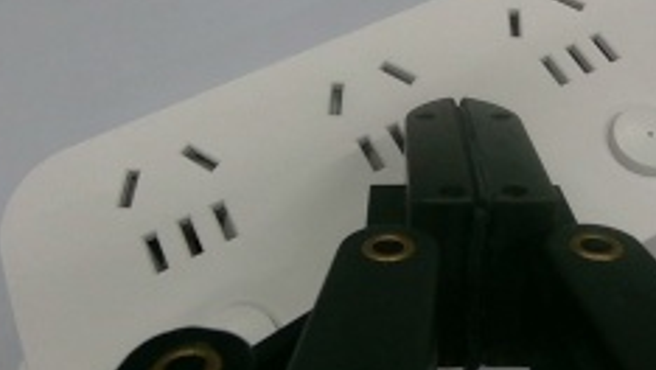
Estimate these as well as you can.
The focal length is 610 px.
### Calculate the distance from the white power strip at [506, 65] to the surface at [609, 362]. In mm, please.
76mm

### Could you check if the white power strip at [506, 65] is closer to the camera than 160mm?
yes

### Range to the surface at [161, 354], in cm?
6.7cm

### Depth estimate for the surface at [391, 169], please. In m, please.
0.111m

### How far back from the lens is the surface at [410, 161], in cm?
8.9cm

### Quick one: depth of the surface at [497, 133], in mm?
93mm

